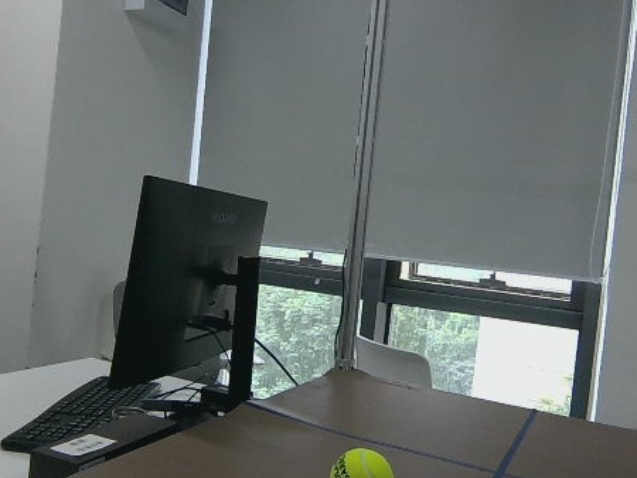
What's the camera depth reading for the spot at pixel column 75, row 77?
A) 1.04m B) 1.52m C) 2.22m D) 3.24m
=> C) 2.22m
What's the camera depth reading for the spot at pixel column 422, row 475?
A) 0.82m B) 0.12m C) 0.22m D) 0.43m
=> A) 0.82m
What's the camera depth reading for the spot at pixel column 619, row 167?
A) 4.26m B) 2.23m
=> B) 2.23m
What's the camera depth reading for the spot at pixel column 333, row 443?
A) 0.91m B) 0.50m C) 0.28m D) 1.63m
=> A) 0.91m
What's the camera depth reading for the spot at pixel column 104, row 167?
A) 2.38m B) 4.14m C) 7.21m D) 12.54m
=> A) 2.38m
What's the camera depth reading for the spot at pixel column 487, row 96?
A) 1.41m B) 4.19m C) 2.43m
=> C) 2.43m
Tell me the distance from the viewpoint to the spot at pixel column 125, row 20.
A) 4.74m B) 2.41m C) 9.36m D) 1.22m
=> B) 2.41m
